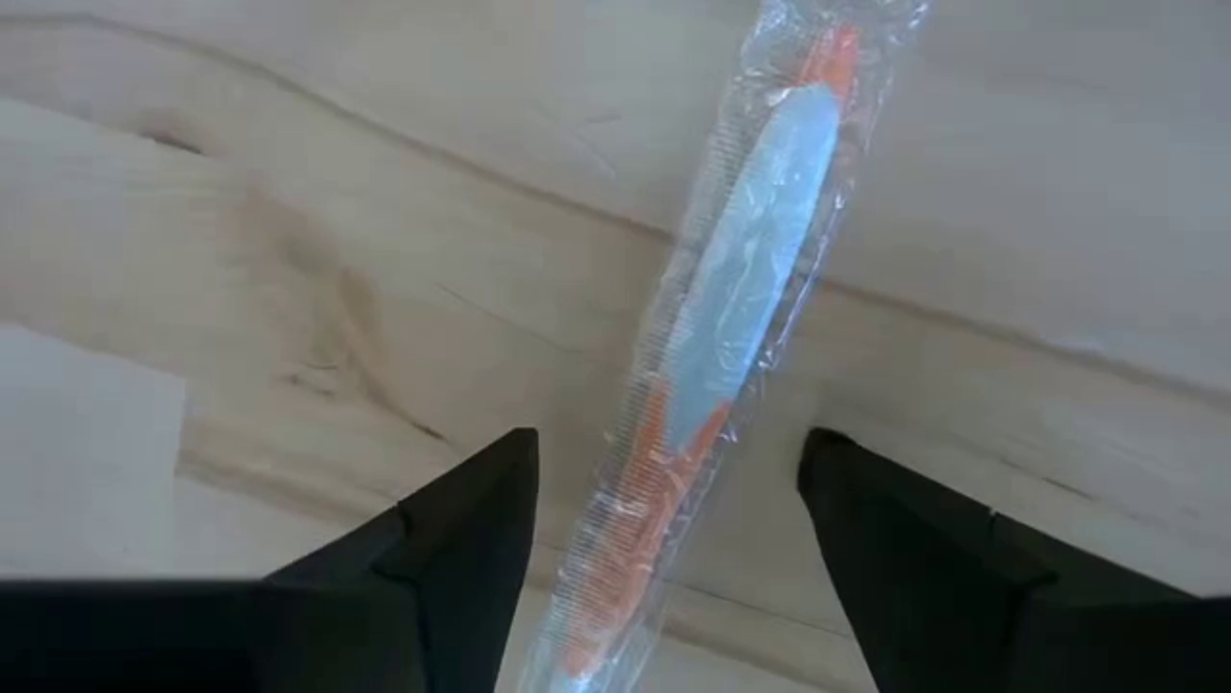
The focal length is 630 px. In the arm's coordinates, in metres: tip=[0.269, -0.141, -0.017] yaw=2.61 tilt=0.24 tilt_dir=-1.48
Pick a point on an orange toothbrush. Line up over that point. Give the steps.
Orange toothbrush: at (741, 310)
Spot straight below the gripper: (675, 454)
Error right in the picture ≈ 0.009 m
Error up in the picture ≈ 0.025 m
Picture right, in the arm's axes = (cos(yaw), sin(yaw)) = (cos(2.61), sin(2.61)) = (-0.862, 0.507)
Picture up, in the arm's axes = (-sin(yaw), cos(yaw)) = (-0.507, -0.862)
Move = error right × picture right + error up × picture up = 0.009 × (-0.862, 0.507) + 0.025 × (-0.507, -0.862) = (-0.020, -0.017) m
Target = tip + move = (0.269, -0.141) + (-0.020, -0.017) = (0.249, -0.158) m
Length of the move = √((-0.020)² + (-0.017)²) = 0.026 m
Already lined up (within 0.02 m)? 0.026 ≥ 0.02, so no
